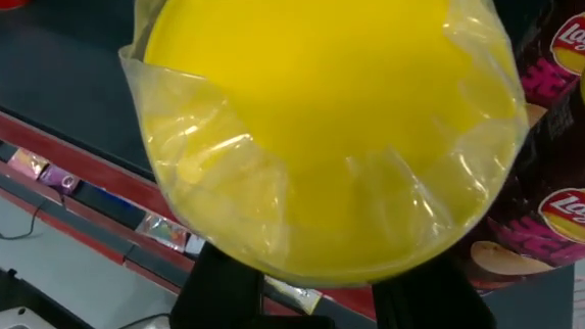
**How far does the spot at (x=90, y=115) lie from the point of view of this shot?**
40.4 centimeters

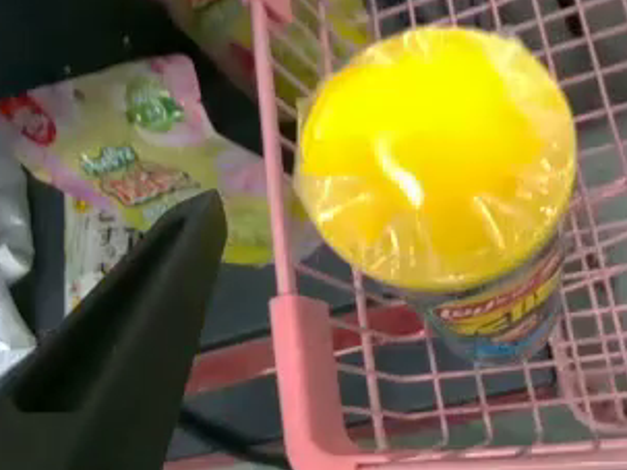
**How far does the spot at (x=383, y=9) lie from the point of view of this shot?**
50.4 centimeters

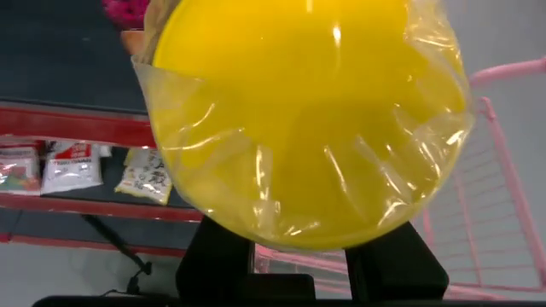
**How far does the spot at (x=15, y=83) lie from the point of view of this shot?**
33.5 centimeters

